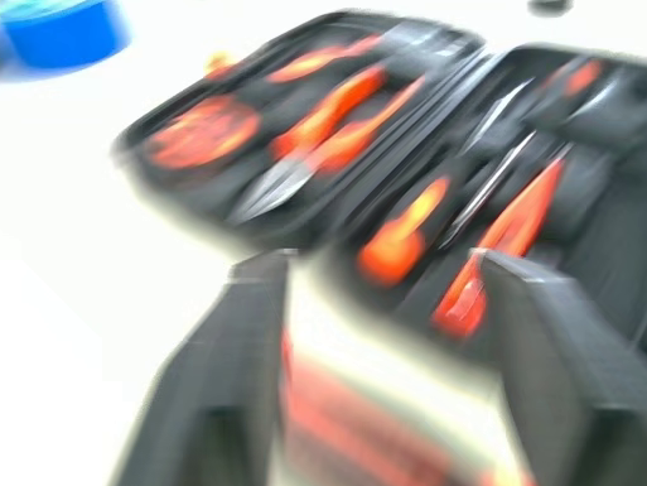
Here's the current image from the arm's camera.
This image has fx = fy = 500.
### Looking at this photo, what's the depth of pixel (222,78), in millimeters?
324mm

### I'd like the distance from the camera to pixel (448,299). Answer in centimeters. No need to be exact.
19cm

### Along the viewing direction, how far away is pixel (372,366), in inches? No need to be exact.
7in

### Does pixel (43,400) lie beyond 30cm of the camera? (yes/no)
No

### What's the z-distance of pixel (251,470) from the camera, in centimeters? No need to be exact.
7cm

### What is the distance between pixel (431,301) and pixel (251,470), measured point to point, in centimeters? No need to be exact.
13cm

